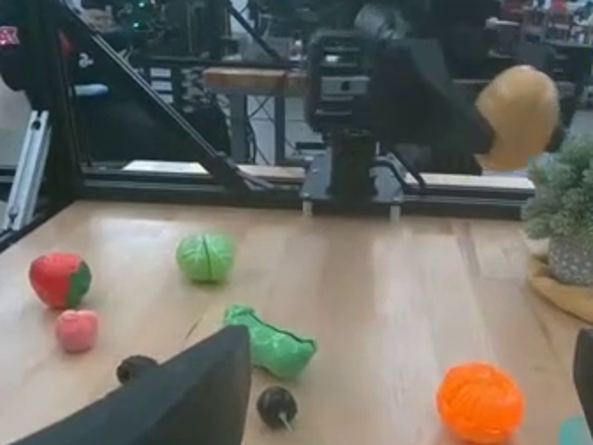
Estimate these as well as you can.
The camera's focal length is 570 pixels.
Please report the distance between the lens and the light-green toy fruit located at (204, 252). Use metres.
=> 0.511m
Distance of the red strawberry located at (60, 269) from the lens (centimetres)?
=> 46.1cm
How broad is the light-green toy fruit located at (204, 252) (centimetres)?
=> 5.0cm
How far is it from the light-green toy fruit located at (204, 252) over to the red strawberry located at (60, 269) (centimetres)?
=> 11.7cm
